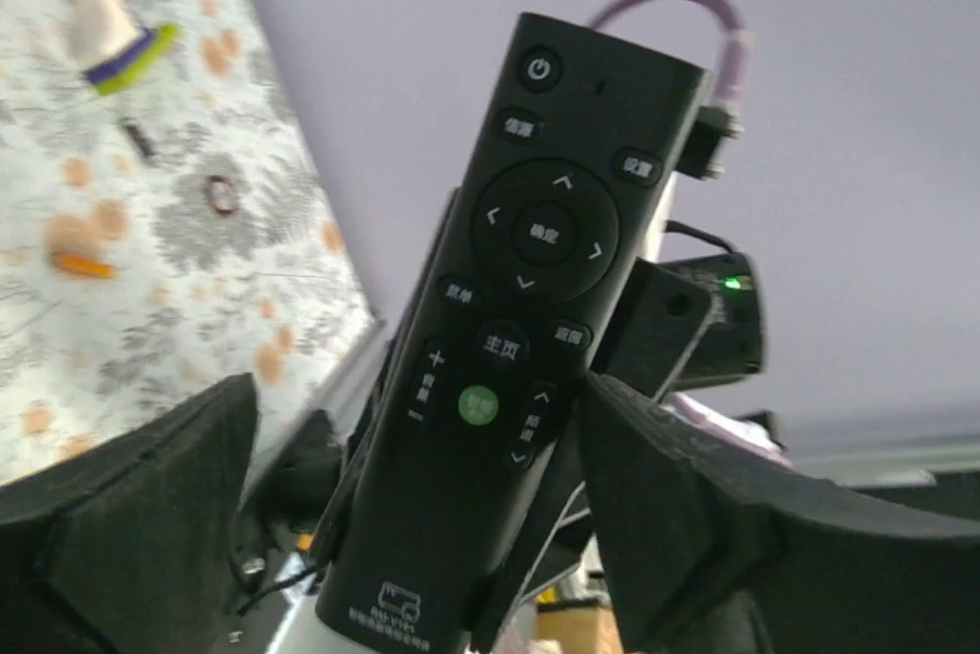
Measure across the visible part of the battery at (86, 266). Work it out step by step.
Actual size: about 4.2 cm
Edge pixels: (50, 259), (114, 272)
Size in the image = sqrt((114 - 50)^2 + (272 - 259)^2) = 65 px
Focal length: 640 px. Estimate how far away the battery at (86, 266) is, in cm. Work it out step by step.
Depth = focal length * actual size / size in the image = 640 * 4.2 / 65 = 41.4 cm
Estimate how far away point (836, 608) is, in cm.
5.5
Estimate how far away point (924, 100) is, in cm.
60.7
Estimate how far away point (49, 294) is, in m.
0.408
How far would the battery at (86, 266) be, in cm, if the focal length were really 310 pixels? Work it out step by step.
Depth = focal length * actual size / size in the image = 310 * 4.2 / 65 = 20.0 cm
